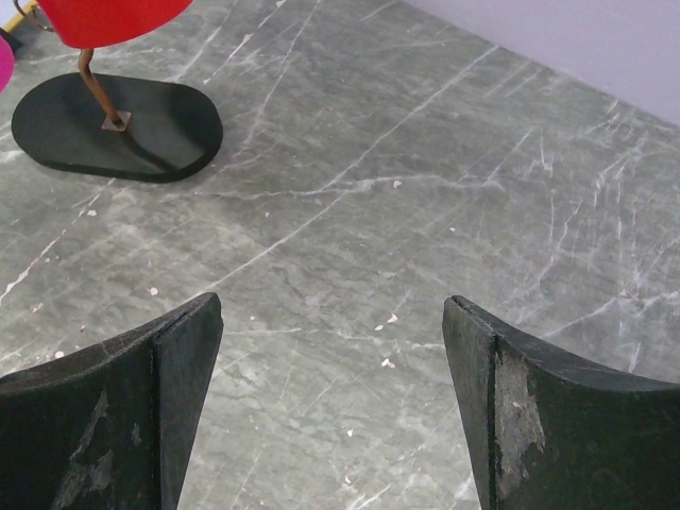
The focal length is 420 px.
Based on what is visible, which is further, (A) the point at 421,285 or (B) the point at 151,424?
(A) the point at 421,285

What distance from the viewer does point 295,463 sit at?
0.344 m

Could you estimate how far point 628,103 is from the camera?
507 millimetres

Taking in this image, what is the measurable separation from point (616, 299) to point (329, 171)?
1.046 ft

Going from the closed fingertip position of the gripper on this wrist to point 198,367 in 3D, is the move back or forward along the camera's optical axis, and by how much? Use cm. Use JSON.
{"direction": "back", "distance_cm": 2.5}

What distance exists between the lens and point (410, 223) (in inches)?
17.03

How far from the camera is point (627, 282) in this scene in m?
0.418

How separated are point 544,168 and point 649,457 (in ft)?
1.518

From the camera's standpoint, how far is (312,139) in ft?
1.532

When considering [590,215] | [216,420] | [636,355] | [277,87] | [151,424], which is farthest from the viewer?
[277,87]

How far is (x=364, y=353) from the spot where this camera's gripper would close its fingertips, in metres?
0.244

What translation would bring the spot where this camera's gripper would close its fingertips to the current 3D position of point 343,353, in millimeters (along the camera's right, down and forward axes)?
(-1, 75, 231)

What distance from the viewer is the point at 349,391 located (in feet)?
1.206

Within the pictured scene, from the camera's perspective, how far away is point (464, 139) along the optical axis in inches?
18.73

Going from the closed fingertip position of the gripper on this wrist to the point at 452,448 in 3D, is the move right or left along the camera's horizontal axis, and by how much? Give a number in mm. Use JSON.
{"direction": "right", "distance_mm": 92}

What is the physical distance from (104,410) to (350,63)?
51.0cm

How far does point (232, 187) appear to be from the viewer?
1.443ft

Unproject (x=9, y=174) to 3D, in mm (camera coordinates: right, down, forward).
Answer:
(-357, -81, 435)

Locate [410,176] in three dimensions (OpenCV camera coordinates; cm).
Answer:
(6.8, -8.1, 45.4)

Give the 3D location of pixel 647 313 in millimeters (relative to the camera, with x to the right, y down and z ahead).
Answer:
(295, 61, 407)

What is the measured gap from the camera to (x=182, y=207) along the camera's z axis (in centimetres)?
42.8

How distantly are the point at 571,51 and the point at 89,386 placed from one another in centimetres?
58.8

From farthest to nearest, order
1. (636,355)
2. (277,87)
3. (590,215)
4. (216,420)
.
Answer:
(277,87)
(590,215)
(636,355)
(216,420)

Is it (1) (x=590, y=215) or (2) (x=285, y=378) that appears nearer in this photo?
(2) (x=285, y=378)

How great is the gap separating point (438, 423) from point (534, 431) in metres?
0.304

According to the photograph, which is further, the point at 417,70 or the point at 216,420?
the point at 417,70

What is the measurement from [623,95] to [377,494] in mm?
525
